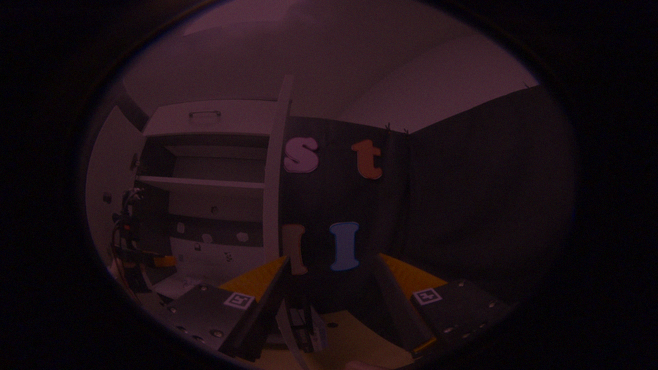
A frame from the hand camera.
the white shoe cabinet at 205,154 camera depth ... 49.9 cm
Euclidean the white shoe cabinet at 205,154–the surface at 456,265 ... 121.0 cm
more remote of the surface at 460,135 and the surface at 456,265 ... the surface at 460,135
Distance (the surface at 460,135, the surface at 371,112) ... 108.8 cm
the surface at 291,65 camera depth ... 118.0 cm
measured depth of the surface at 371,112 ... 150.7 cm
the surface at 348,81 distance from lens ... 148.8 cm
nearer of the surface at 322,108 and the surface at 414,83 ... the surface at 414,83
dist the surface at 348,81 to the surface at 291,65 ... 66.1 cm
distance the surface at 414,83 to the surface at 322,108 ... 132.9 cm
